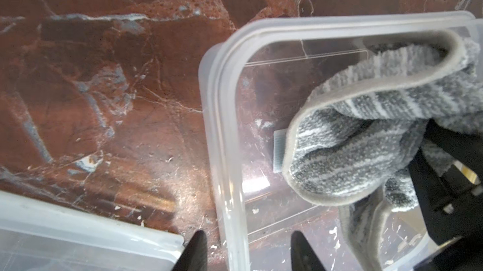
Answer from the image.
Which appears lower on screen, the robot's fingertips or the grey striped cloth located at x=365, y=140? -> In the camera image, the robot's fingertips appear lower than the grey striped cloth located at x=365, y=140.
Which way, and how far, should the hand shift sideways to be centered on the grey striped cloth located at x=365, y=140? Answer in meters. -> 0.067 meters right, more or less.
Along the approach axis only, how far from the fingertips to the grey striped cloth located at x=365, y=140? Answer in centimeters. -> Something like 5.0 centimeters.
